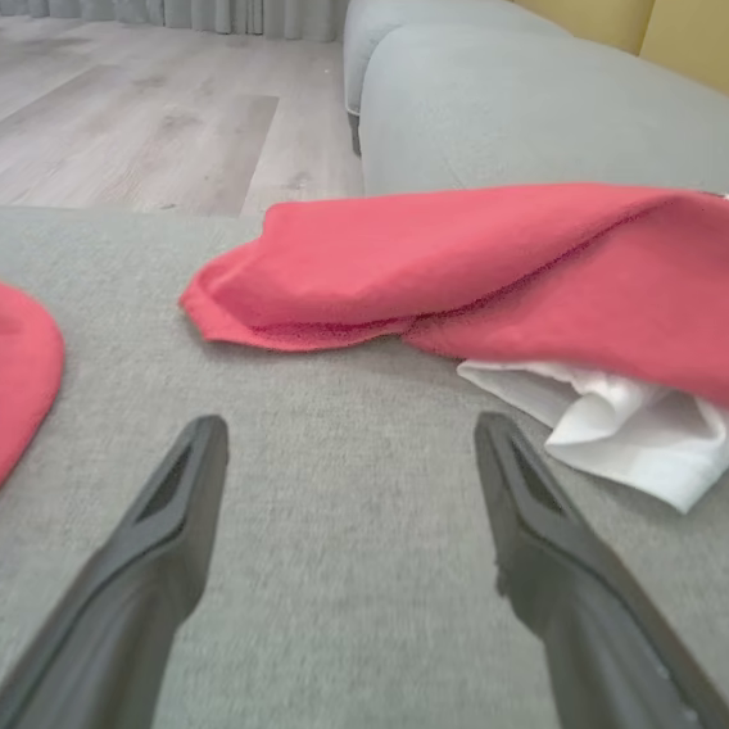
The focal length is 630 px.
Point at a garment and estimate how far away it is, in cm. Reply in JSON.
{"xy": [680, 303], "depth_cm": 18.9}
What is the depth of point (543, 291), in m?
0.206
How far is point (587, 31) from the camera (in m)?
1.664
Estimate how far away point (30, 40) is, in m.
2.629
